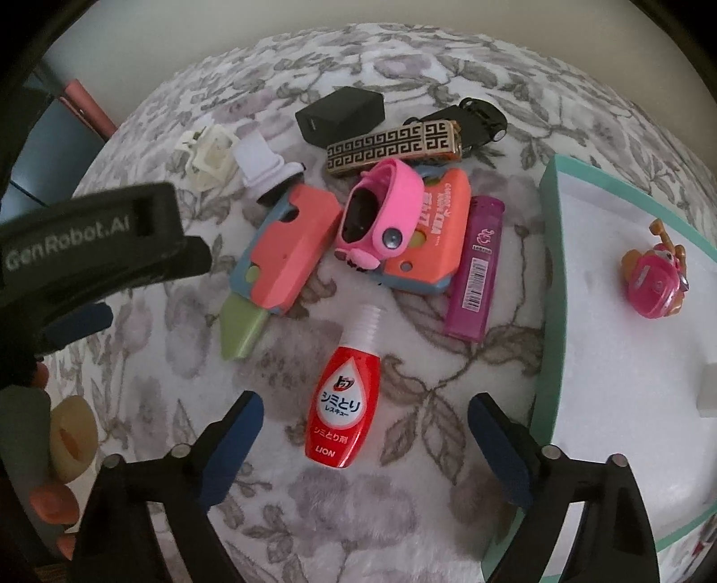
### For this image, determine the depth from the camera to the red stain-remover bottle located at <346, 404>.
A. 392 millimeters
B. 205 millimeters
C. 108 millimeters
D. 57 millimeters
C

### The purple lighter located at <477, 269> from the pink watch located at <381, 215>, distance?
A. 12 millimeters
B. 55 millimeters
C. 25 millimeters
B

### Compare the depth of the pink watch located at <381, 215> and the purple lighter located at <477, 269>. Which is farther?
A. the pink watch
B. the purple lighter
B

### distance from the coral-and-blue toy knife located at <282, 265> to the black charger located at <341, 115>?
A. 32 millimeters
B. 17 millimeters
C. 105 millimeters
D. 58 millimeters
C

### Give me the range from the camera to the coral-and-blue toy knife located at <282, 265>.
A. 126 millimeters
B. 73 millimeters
A

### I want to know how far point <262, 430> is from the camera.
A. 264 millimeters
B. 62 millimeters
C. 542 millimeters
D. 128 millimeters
D

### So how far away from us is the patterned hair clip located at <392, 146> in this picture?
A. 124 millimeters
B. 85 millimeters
A

